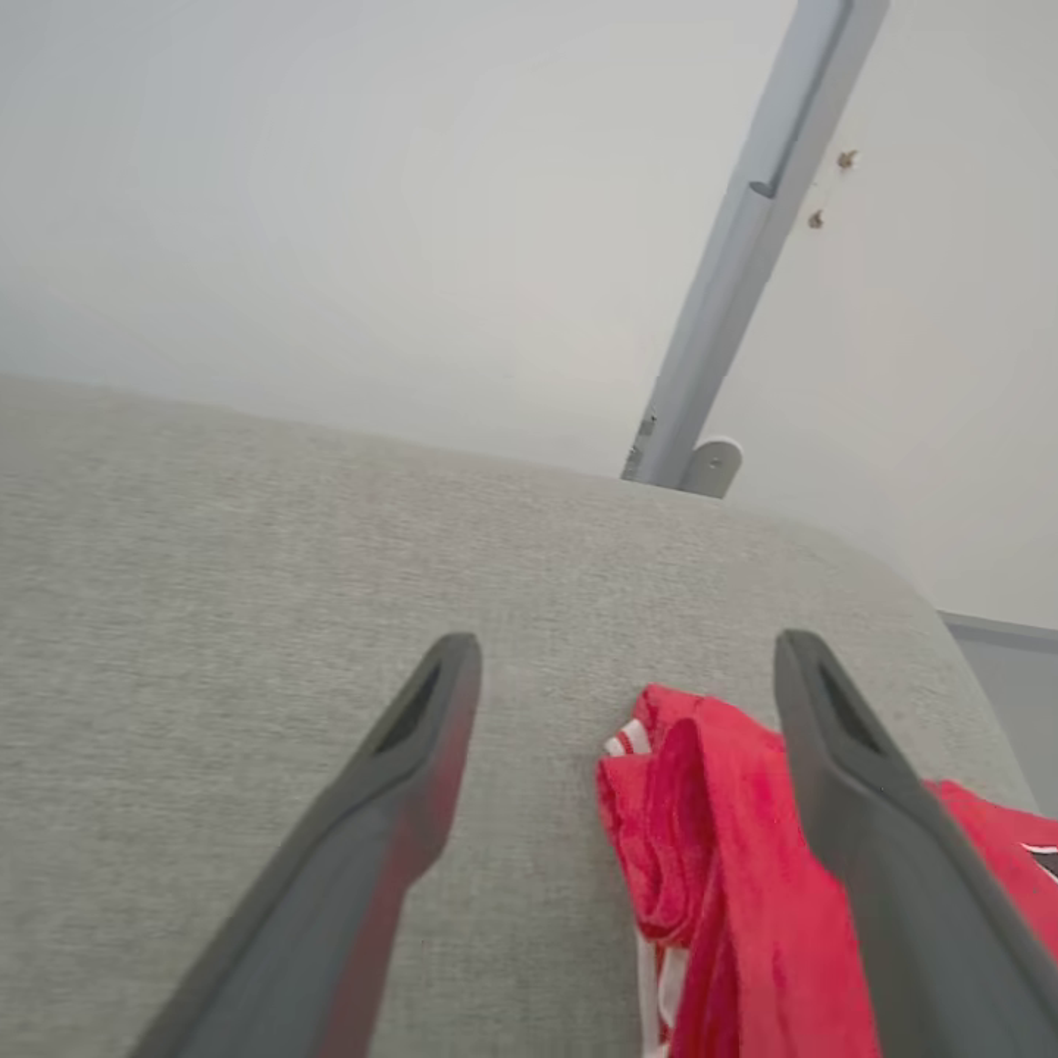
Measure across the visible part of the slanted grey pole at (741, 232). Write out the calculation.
True size ≈ 5.3 cm
Edge pixels: (714, 221), (783, 250)
Size in pixels = sqrt((783 - 714)^2 + (250 - 221)^2) = 75 px
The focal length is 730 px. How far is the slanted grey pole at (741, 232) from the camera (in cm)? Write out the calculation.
Depth = focal length * true size / size in pixels = 730 * 5.3 / 75 = 51.6 cm
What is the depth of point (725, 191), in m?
0.45
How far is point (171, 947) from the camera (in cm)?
17.2
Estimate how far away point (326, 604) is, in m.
0.26
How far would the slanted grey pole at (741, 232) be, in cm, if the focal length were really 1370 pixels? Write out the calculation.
Depth = focal length * true size / size in pixels = 1370 * 5.3 / 75 = 96.8 cm
